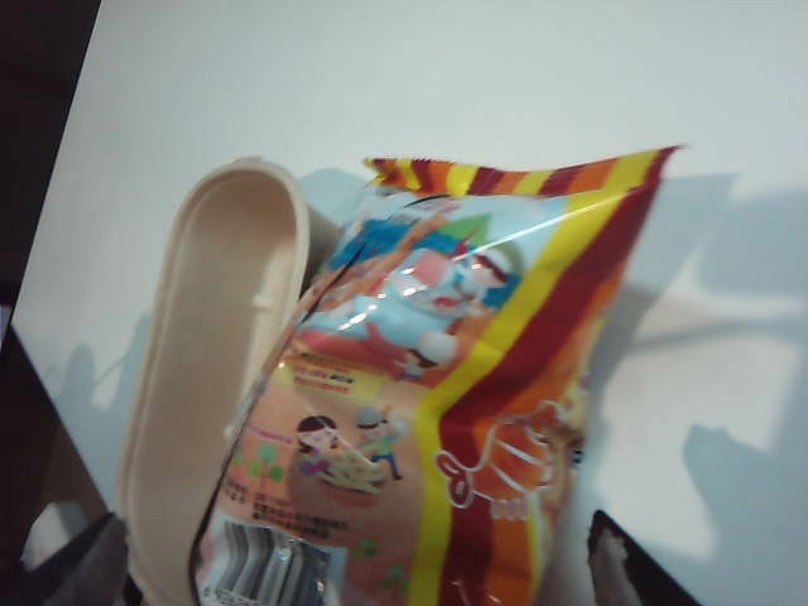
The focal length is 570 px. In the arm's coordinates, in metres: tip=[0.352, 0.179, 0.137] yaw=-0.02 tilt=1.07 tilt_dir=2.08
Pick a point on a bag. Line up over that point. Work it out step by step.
Bag: pixel (467, 404)
Where the gripper would land: (548, 516)
Gap right in the picture ≈ -0.004 m
Gap up in the picture ≈ 0.024 m
Picture right, in the arm's axes = (cos(yaw), sin(yaw)) = (cos(-0.02), sin(-0.02)) = (1.000, -0.020)
Picture up, in the arm's axes = (-sin(yaw), cos(yaw)) = (0.020, 1.000)
Move = gap right · picture right + gap up · picture up = -0.004 · (1.000, -0.020) + 0.024 · (0.020, 1.000) = (-0.004, 0.024) m
Target = tip + move = (0.352, 0.179) + (-0.004, 0.024) = (0.348, 0.203) m
Length of the move = √((-0.004)² + 0.024²) = 0.024 m
Lined up to begin with (within 0.02 m)? 0.024 ≥ 0.02, so no
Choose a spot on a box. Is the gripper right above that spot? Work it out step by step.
Box: pixel (208, 380)
Where the gripper would land: (548, 516)
Gap right in the picture ≈ -0.194 m
Gap up in the picture ≈ 0.054 m
Picture right, in the arm's axes = (cos(yaw), sin(yaw)) = (cos(-0.02), sin(-0.02)) = (1.000, -0.020)
Picture up, in the arm's axes = (-sin(yaw), cos(yaw)) = (0.020, 1.000)
Move = gap right · picture right + gap up · picture up = -0.194 · (1.000, -0.020) + 0.054 · (0.020, 1.000) = (-0.193, 0.058) m
Target = tip + move = (0.352, 0.179) + (-0.193, 0.058) = (0.159, 0.237) m
Length of the move = √((-0.193)² + 0.058²) = 0.202 m
Lined up (within 0.02 m)? 0.202 ≥ 0.02, so no
